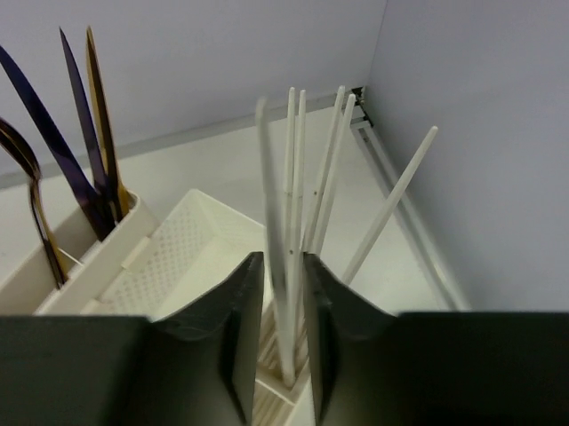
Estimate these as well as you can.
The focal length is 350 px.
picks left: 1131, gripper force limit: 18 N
Now find how far point (237, 145) is from point (372, 321). Give it in m.
0.398 metres
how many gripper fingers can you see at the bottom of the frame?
There are two gripper fingers in view.
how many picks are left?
1131 picks
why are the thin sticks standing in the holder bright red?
They're not red, they're white.
For the log: distance between point (213, 82) and the white organizer at (191, 256)? Give it in m.
0.217 metres
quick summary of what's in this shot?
A dark gripper is reaching toward pale sticks standing in a white organizer, with dark and gold-toned utensils upright on the left and grey panels behind.
